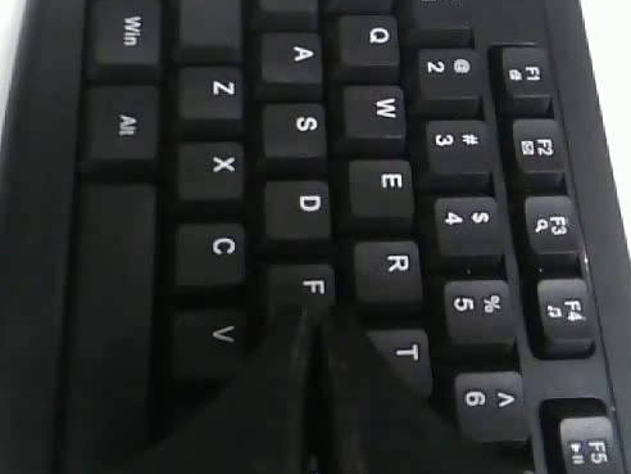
[request] What depth does the camera see the spot at (364,238) at? A rough figure will do.
[reply] Roughly 0.14 m
[request] What depth does the camera see the spot at (87,100) at? A rough figure will do.
[reply] Roughly 0.14 m
[request] What depth does the camera see the spot at (452,140) at? A rough figure will do.
[reply] Roughly 0.14 m
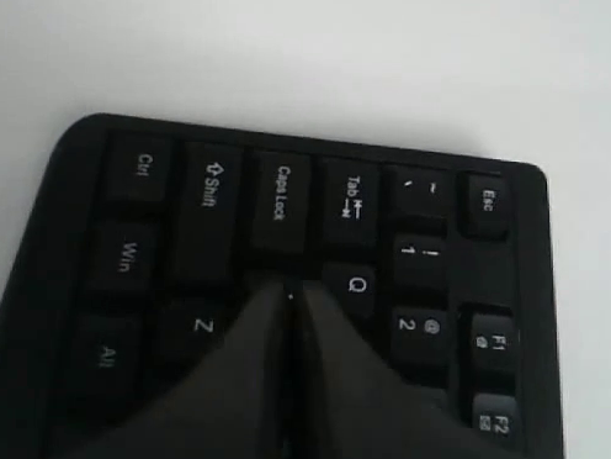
[request] What depth does the camera see the spot at (465,225) at? A rough figure will do.
[reply] Roughly 0.17 m
[request] What depth does the camera see the spot at (63,236) at? A rough figure will do.
[reply] Roughly 0.15 m
[request] What depth does the camera see the spot at (86,198) at? A rough figure will do.
[reply] Roughly 0.16 m
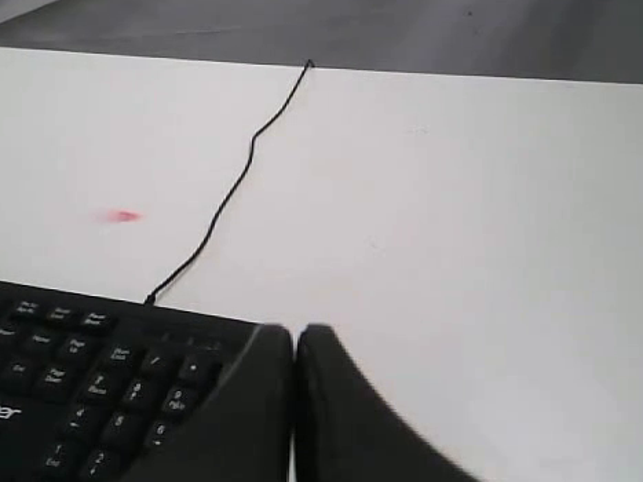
[request] What depth does the camera see the spot at (101,389) at? A rough figure will do.
[reply] Roughly 0.30 m
[request] What depth does the camera see the spot at (539,456) at? A rough figure will do.
[reply] Roughly 0.32 m
[request] What depth does the camera see the spot at (355,30) at? A rough figure will do.
[reply] Roughly 1.19 m
